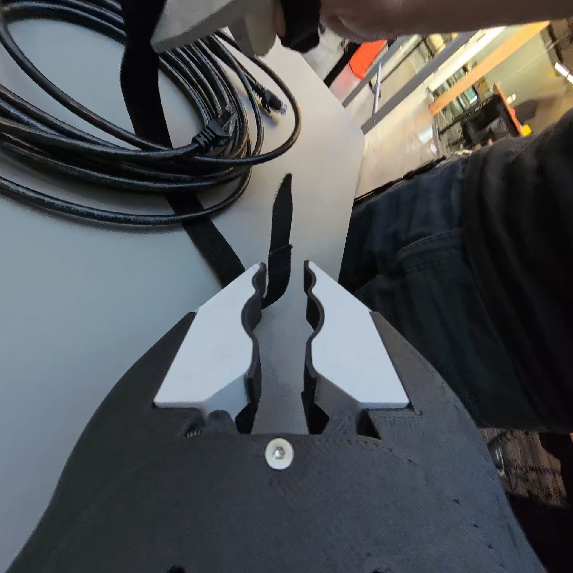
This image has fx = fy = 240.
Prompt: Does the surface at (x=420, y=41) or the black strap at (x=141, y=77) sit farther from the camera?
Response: surface at (x=420, y=41)

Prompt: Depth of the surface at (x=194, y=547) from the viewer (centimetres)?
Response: 3.9

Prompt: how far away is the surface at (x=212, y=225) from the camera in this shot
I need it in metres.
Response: 0.172

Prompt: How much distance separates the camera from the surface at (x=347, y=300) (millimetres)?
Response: 100

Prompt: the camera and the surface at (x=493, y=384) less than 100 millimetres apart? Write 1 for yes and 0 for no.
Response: 0

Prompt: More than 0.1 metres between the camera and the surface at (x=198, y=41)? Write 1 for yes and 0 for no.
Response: 1

